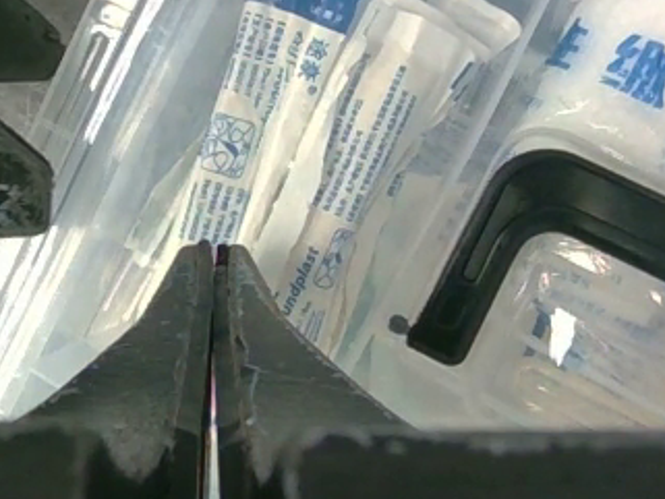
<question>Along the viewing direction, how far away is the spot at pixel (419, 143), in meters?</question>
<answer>Around 0.154 meters.</answer>
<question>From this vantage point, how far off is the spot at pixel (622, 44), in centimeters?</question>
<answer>Around 14.9 centimeters.</answer>
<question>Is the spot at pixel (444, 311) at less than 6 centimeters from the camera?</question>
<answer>No.</answer>
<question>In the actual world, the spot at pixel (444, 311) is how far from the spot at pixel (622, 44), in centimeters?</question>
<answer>Around 5.2 centimeters.</answer>
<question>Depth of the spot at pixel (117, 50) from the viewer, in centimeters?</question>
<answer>Around 16.1 centimeters.</answer>
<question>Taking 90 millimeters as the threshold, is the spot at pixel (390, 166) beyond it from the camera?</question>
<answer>Yes.</answer>
